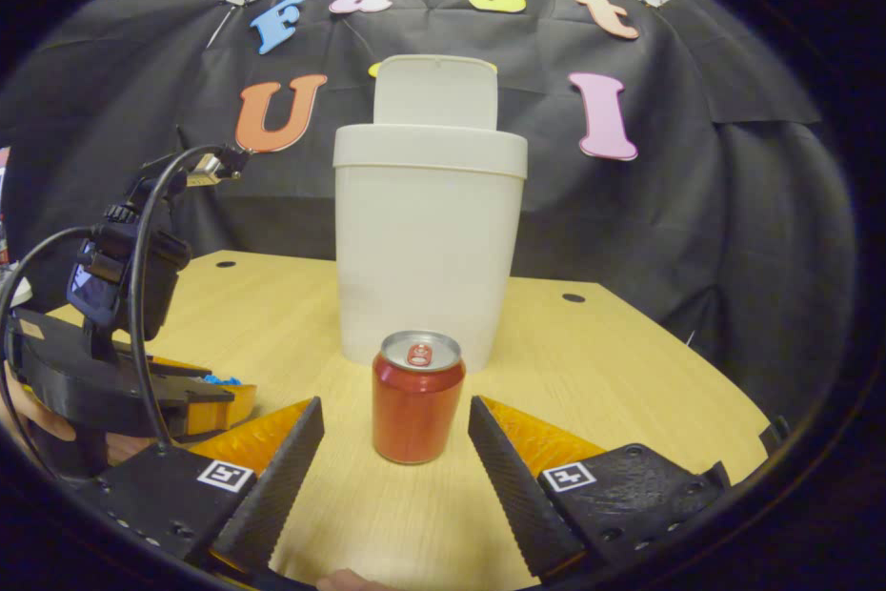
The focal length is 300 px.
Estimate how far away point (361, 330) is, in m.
0.34
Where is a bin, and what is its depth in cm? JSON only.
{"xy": [428, 243], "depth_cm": 29.5}
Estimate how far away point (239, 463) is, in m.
0.07
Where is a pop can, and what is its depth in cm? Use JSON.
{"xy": [417, 395], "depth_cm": 17.4}
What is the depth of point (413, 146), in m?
0.26
